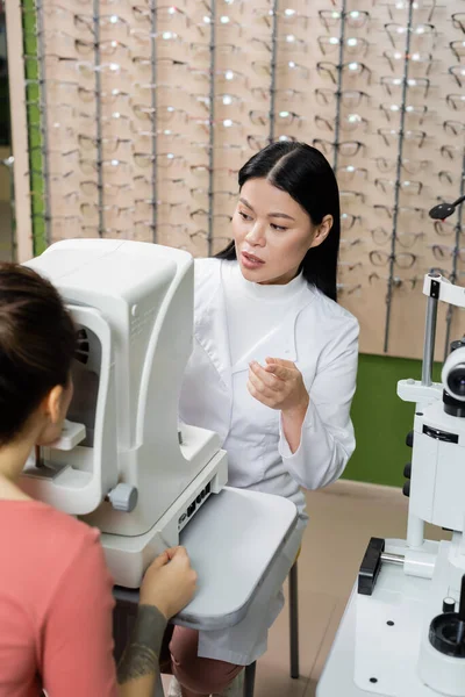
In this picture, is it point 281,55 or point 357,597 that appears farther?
point 281,55

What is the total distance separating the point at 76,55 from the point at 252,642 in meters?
2.33

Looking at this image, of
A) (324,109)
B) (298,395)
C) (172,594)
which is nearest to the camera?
(172,594)

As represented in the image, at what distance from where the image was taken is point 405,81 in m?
2.76

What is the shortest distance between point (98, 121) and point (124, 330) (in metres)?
2.14

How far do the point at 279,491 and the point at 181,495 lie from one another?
507 mm

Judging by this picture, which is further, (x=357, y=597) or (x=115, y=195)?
(x=115, y=195)

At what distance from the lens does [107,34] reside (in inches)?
119

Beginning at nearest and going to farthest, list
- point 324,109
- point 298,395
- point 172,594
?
point 172,594 < point 298,395 < point 324,109

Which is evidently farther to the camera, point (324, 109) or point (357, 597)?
point (324, 109)

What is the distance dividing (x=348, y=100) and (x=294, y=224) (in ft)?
4.22

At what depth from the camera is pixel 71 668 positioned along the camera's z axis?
974mm

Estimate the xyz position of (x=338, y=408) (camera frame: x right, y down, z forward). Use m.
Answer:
(0.22, 0.13, 1.75)

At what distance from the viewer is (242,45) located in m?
2.91

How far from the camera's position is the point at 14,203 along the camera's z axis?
330cm

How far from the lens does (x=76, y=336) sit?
1.10 meters

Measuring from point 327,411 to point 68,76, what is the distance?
6.45 ft

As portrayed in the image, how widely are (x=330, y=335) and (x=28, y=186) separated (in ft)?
6.13

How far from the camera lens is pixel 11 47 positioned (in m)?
3.16

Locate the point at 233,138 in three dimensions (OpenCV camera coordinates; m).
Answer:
(0.00, -0.75, 3.00)

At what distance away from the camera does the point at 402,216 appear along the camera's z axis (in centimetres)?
291

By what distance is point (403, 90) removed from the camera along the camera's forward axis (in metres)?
2.77

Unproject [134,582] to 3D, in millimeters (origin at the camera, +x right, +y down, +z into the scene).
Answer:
(-143, 342, 1222)
